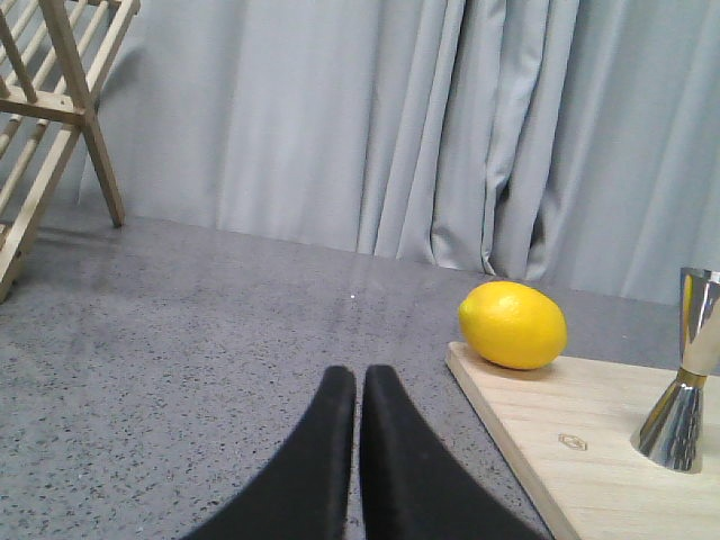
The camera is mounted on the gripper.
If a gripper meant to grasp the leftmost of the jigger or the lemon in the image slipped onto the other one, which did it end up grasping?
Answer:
the jigger
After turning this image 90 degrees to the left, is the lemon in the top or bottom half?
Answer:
top
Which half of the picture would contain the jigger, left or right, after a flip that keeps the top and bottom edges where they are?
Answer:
left
